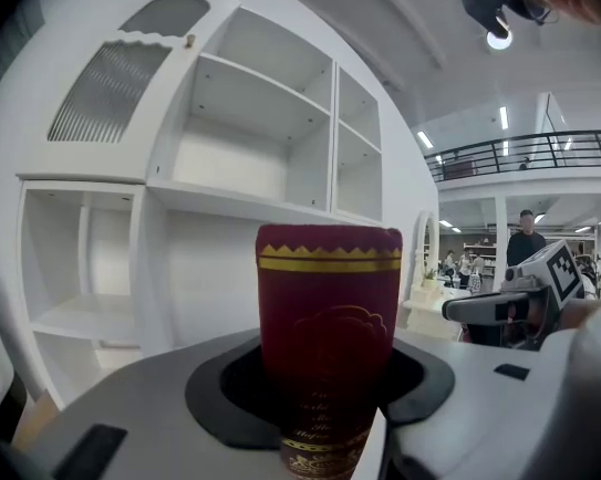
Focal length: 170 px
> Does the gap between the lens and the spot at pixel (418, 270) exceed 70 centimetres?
Yep
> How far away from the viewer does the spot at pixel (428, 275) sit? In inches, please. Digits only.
49.6
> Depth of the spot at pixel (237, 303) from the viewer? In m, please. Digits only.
0.576
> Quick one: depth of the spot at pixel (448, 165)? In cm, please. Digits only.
296.9
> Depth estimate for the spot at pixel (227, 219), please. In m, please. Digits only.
0.559
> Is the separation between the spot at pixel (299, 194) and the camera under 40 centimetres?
Nope
